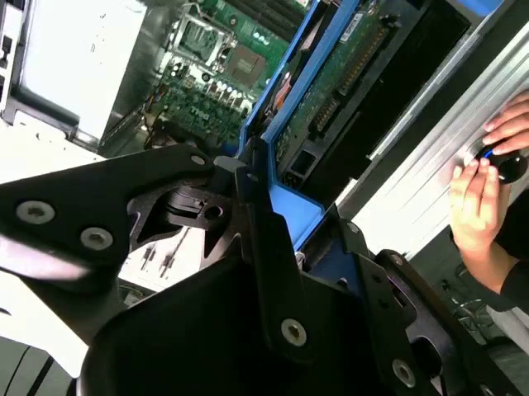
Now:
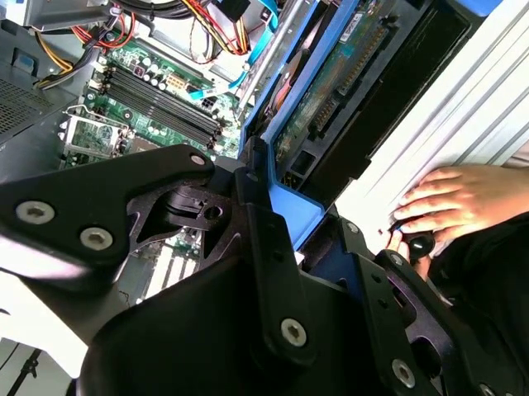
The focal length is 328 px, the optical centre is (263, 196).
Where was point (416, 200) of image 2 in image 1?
[512, 117]
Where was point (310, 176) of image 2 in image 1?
moved
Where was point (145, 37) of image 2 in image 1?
out of view
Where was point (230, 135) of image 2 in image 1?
hidden
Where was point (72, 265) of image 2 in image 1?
on the gripper
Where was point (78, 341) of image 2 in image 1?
on the gripper
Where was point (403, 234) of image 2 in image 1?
[497, 154]
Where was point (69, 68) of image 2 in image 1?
out of view
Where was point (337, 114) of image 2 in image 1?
moved
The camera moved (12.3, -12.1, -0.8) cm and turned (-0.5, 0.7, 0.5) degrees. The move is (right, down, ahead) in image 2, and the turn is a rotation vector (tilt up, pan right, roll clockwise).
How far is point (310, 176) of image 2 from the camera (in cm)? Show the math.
Match in image 1: it moved, so can't triangulate
Estimated depth ≈ 13.3 cm
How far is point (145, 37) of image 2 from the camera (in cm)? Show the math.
Match in image 1: out of view, so can't triangulate
Estimated depth ≈ 35.1 cm
